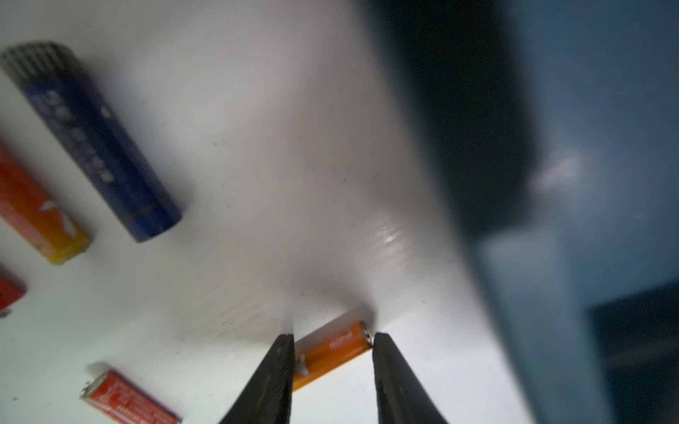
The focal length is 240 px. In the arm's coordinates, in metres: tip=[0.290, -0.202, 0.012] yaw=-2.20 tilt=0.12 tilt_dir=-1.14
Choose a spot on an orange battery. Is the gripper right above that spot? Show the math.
Orange battery: at (330, 351)
Spot straight below the gripper: (336, 343)
Offset right in the image: about -0.003 m
Offset up in the image: about -0.003 m
Image right, in the arm's axes = (cos(yaw), sin(yaw)) = (cos(-2.20), sin(-2.20)) = (-0.589, -0.808)
Image up, in the arm's axes = (-sin(yaw), cos(yaw)) = (0.808, -0.589)
Move = offset right * image right + offset up * image up = -0.003 * (-0.589, -0.808) + (-0.003) * (0.808, -0.589) = (-0.001, 0.004) m
Goal = tip + move = (0.290, -0.202) + (-0.001, 0.004) = (0.289, -0.198) m
Distance to move = sqrt((-0.001)^2 + 0.004^2) = 0.004 m
Lined up (within 0.02 m)? 0.004 < 0.02, so yes
